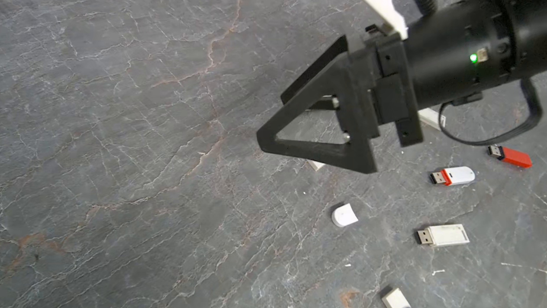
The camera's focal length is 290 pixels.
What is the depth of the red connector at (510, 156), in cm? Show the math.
True span ≈ 5.7 cm
Opposite edges: (488, 149), (532, 163)
Apparent span = √((532 − 488)² + (163 − 149)²) = 46 px
Distance = focal length × true span ÷ apparent span = 290 × 5.7 ÷ 46 = 35.9 cm
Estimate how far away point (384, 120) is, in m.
0.177
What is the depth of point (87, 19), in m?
0.337
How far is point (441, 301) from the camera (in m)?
0.263
